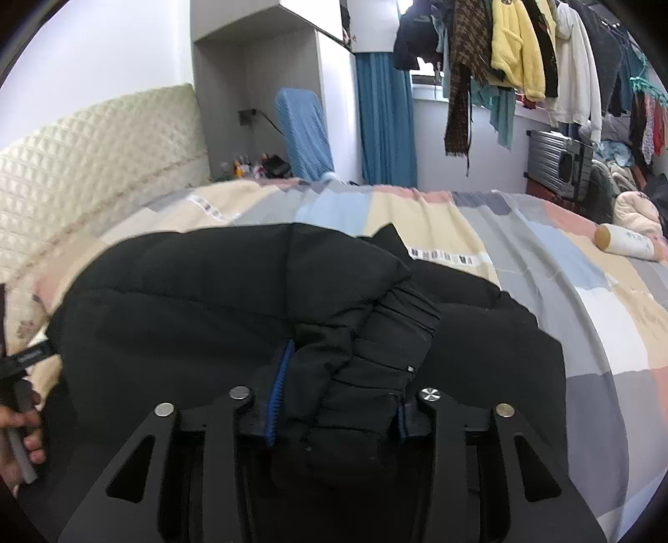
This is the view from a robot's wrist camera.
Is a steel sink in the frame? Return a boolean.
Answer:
False
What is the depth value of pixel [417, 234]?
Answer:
461mm
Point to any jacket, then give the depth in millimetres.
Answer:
[208, 317], 141mm
